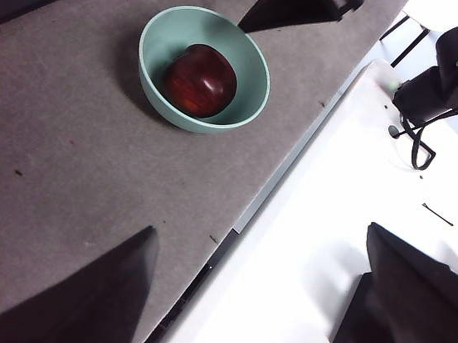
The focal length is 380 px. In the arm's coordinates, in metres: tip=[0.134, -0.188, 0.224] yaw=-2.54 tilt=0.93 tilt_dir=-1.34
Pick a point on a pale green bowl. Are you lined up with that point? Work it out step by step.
Pale green bowl: pixel (178, 27)
Spot straight below the gripper: (146, 297)
Gap right in the image ≈ -0.011 m (measured parallel to the ground, though from here the point appears right of the landing spot)
Gap up in the image ≈ 0.232 m
Image right, in the arm's axes = (cos(yaw), sin(yaw)) = (cos(-2.54), sin(-2.54)) = (-0.824, -0.566)
Image up, in the arm's axes = (-sin(yaw), cos(yaw)) = (0.566, -0.824)
Move = gap right × image right + gap up × image up = -0.011 × (-0.824, -0.566) + 0.232 × (0.566, -0.824) = (0.140, -0.185) m
New position = tip + move = (0.134, -0.188) + (0.140, -0.185) = (0.274, -0.373) m
Length of the move = √(0.140² + (-0.185)²) = 0.232 m
Lined up (within 0.02 m)? 0.232 ≥ 0.02, so no
